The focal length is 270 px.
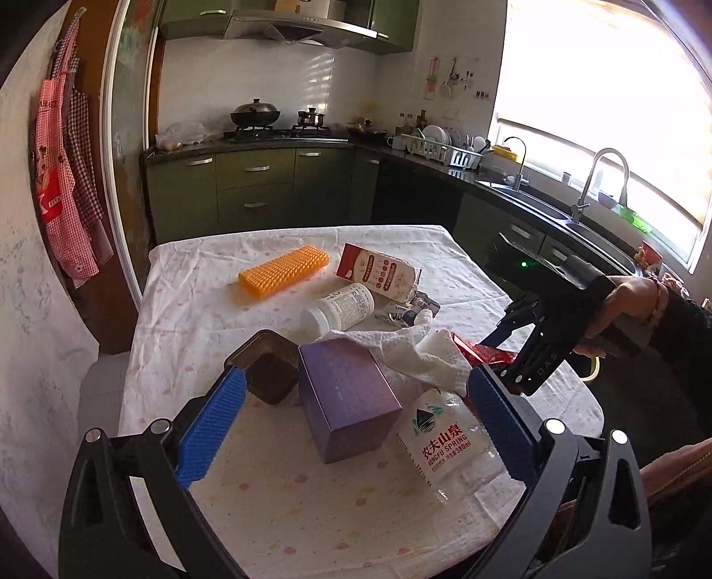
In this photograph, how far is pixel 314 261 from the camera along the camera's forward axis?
416 millimetres

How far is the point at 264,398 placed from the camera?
23.5 cm

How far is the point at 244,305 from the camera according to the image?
35.0 cm

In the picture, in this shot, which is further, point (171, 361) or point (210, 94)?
point (210, 94)

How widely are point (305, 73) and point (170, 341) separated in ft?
6.891

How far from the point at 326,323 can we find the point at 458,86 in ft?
6.185

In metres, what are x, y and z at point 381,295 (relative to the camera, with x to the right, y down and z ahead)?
(0.041, 0.003, 0.404)

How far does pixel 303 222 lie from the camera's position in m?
1.715

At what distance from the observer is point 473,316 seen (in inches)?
15.65

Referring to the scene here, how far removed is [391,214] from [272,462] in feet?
4.660

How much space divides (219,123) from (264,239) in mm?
1648

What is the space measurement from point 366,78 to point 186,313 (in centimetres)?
232.8

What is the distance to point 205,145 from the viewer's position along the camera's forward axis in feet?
4.003

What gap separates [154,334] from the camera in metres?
0.277

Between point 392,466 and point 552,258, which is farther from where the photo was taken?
point 552,258

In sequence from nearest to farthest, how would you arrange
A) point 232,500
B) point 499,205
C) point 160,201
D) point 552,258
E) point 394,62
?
point 232,500 < point 552,258 < point 499,205 < point 160,201 < point 394,62

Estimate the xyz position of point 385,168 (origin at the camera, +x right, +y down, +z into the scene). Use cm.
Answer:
(17.7, -69.4, 140.0)

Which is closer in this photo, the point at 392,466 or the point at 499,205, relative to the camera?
the point at 392,466

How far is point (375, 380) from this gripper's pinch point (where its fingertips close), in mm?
70

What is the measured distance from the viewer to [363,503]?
176 mm

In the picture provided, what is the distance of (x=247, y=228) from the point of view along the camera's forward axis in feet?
5.051

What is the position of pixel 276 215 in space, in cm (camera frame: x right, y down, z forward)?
(-47.2, -47.9, 158.6)

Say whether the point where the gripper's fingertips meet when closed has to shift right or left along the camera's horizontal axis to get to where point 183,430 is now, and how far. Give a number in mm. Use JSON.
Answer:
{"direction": "left", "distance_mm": 51}

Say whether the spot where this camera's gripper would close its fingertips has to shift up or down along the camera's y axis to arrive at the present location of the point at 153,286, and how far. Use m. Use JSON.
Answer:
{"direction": "up", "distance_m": 0.046}

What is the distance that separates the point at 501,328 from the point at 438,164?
4.232 feet

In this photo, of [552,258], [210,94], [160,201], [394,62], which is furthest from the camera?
[394,62]

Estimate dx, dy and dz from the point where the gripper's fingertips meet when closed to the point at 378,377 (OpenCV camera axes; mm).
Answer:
(19, 27, 65)
